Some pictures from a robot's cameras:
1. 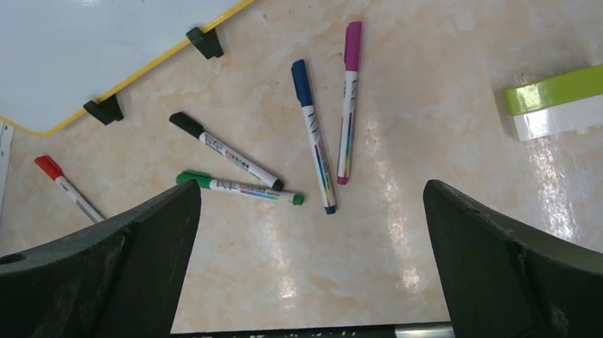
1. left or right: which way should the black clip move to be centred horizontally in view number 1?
Right
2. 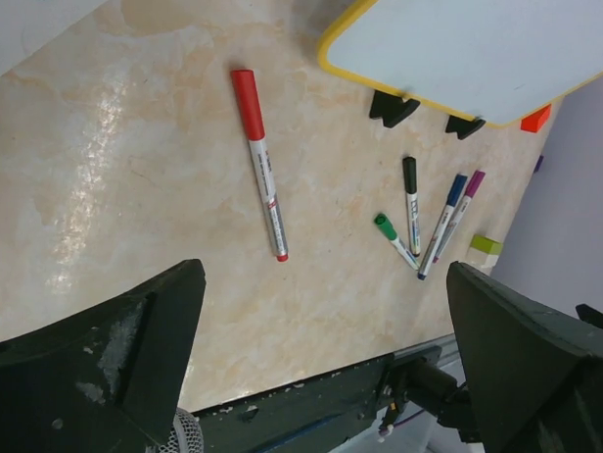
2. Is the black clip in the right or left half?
Right
